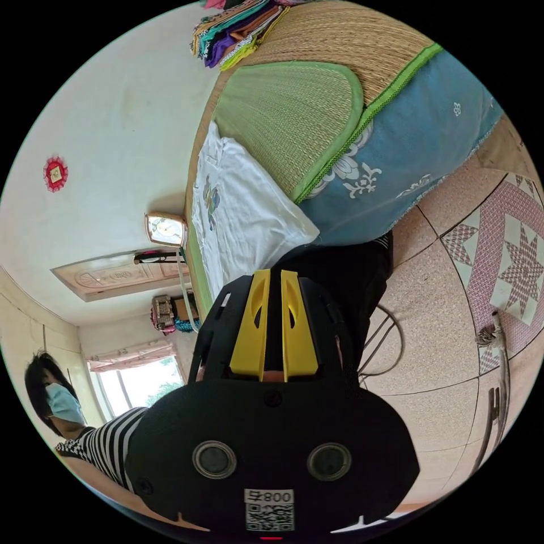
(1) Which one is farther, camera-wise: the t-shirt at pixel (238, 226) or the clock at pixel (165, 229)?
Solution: clock
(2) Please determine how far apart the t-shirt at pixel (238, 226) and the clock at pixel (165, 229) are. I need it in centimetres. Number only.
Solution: 126.4
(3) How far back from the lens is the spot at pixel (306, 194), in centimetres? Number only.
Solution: 18.3
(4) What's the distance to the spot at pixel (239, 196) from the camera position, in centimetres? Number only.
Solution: 33.5
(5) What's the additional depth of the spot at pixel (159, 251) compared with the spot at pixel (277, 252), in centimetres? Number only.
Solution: 120.5
